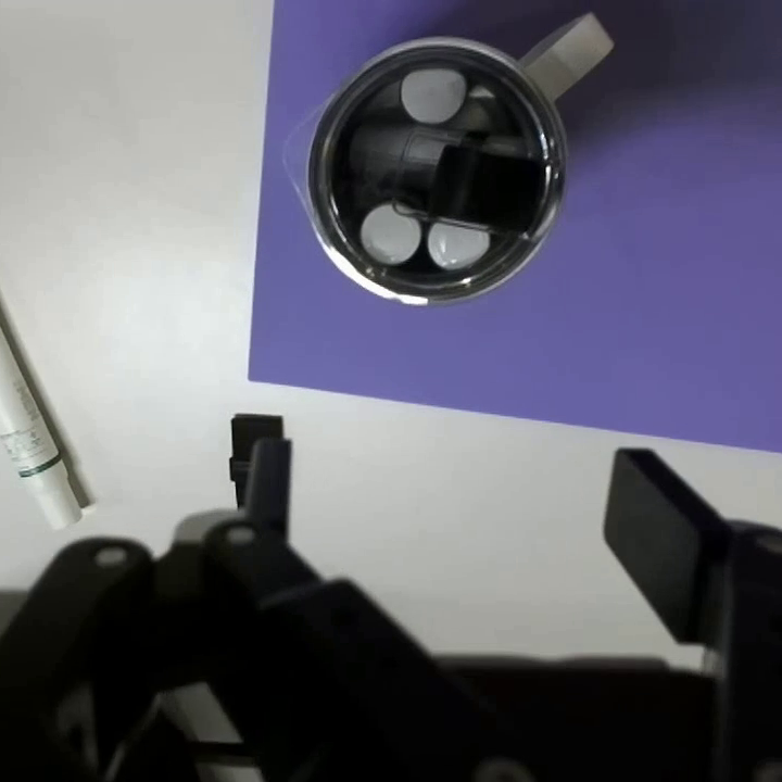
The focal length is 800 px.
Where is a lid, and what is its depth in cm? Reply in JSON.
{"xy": [407, 179], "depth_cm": 26.9}
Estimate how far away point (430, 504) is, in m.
0.416
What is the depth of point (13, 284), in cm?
40.1
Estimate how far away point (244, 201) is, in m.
0.371
